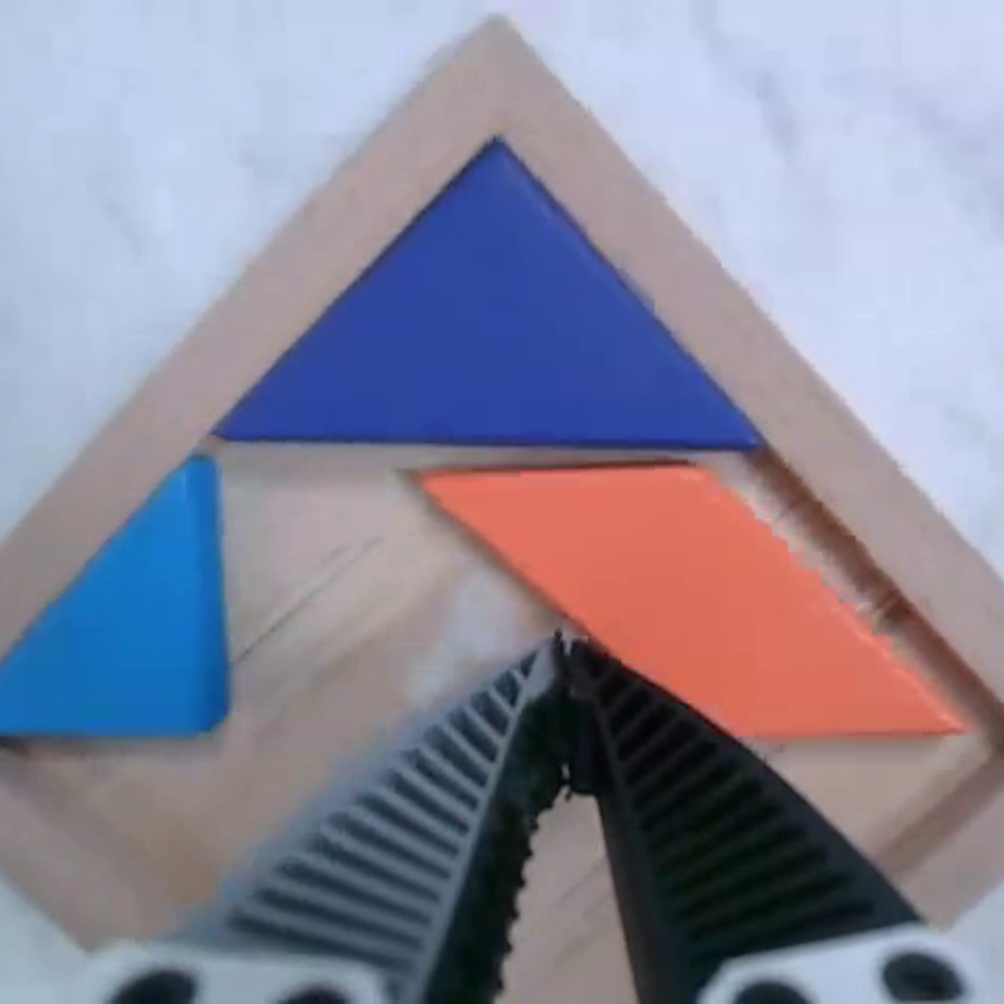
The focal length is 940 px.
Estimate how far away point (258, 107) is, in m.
0.115
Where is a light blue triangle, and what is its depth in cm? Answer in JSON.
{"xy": [128, 626], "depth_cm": 11.7}
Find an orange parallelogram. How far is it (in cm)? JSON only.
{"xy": [687, 595], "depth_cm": 11.6}
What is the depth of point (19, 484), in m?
0.123
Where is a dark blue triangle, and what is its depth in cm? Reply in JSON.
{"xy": [488, 316], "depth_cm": 10.9}
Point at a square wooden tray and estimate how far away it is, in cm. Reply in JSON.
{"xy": [898, 546], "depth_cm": 11.3}
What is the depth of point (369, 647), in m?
0.123
